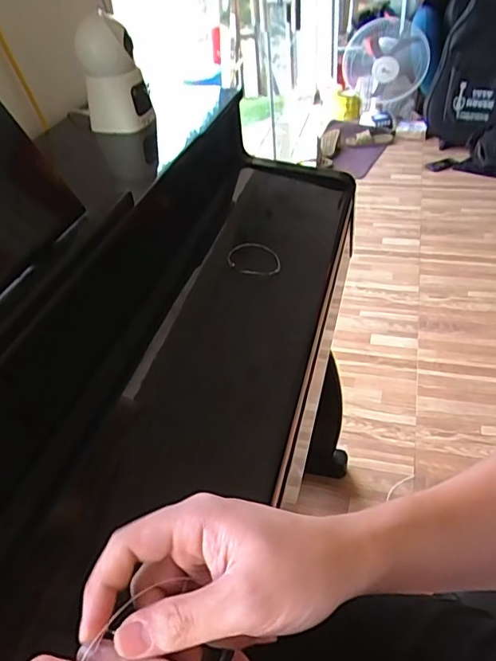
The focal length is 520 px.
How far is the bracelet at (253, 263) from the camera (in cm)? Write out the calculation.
Opposite edges: (227, 258), (280, 260)
Actual span ≈ 6.4 cm
Span in the image = √((280 - 227)² + (260 - 258)²) = 53 px
Depth = focal length · actual span / span in the image = 520 · 6.4 / 53 = 62.8 cm
